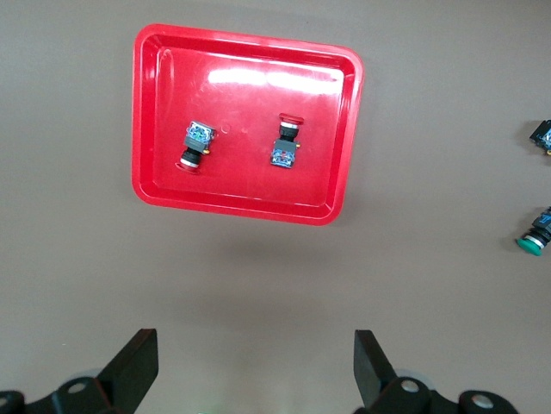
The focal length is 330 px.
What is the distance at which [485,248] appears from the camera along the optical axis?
22.13 inches

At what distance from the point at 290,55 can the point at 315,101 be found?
0.075 meters

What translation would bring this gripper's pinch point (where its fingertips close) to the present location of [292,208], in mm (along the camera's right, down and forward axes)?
(33, -66, 381)

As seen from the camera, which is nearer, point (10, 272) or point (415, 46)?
point (415, 46)

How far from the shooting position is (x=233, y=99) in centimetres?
51.5

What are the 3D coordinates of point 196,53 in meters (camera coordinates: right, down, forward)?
(-0.123, -0.237, 0.500)

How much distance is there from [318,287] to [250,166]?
0.788 feet

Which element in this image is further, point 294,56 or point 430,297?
point 430,297

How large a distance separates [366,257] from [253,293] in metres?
0.207

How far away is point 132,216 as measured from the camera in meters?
0.566

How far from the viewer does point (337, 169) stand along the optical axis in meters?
0.513

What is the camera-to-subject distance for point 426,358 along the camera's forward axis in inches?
24.24

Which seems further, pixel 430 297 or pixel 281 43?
pixel 430 297

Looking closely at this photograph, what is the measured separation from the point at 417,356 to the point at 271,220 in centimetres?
38.1

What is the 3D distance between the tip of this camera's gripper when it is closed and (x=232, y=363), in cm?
52.5

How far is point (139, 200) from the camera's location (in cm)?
55.9

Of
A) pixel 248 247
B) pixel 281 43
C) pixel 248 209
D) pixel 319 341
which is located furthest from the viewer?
pixel 319 341

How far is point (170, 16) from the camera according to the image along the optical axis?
489 millimetres

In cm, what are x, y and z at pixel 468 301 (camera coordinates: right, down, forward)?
(33.8, 16.0, 58.6)

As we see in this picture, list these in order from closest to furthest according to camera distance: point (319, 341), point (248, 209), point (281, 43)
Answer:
1. point (281, 43)
2. point (248, 209)
3. point (319, 341)

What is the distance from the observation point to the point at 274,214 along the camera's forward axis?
0.530 metres

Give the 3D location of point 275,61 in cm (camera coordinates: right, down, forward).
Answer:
(-0.3, -22.4, 49.9)

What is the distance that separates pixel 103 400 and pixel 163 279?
1.719ft

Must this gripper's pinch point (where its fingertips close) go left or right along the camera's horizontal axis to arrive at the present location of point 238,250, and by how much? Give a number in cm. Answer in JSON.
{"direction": "left", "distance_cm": 5.7}

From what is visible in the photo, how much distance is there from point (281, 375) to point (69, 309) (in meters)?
0.416

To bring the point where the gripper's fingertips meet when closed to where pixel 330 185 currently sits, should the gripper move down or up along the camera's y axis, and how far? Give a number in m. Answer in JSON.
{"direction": "up", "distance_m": 0.102}

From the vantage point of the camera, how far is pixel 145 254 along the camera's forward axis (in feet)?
1.910
